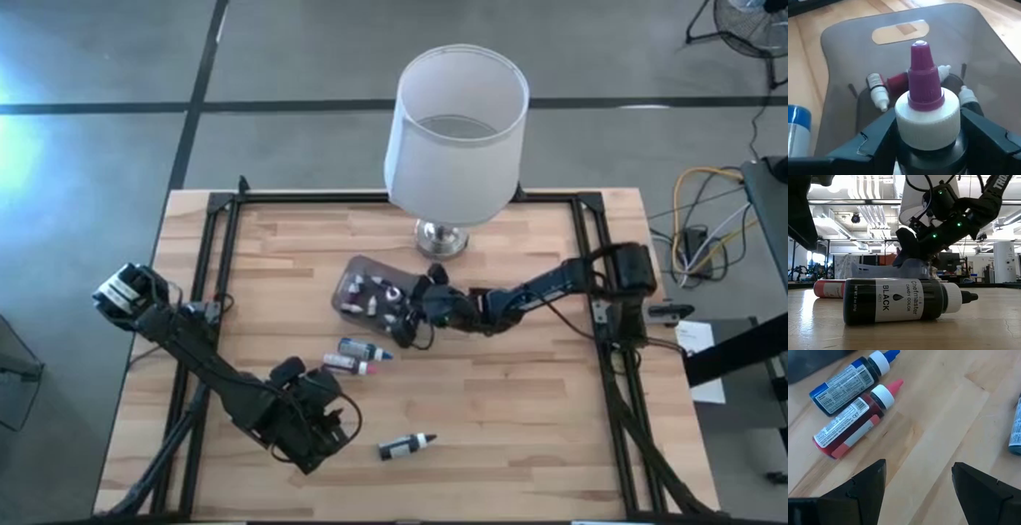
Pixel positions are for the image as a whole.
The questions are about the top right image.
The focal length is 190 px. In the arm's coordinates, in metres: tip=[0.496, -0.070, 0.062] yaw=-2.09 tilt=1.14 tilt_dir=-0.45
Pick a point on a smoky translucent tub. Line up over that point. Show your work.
Smoky translucent tub: at (1003, 92)
Going straight down, the gripper lands at: (932, 118)
Offset right in the image ≈ 0.075 m
Offset up in the image ≈ 0.078 m
Image right, in the arm's axes = (cos(yaw), sin(yaw)) = (cos(-2.09), sin(-2.09)) = (-0.496, -0.868)
Image up, in the arm's axes = (-sin(yaw), cos(yaw)) = (0.868, -0.496)
Move = offset right × image right + offset up × image up = 0.075 × (-0.496, -0.868) + 0.078 × (0.868, -0.496) = (0.031, -0.104) m
Target = tip + move = (0.496, -0.070) + (0.031, -0.104) = (0.527, -0.174) m
Distance to move = √(0.031² + (-0.104)²) = 0.109 m
Lined up already (within 0.02 m)? 0.109 ≥ 0.02, so no
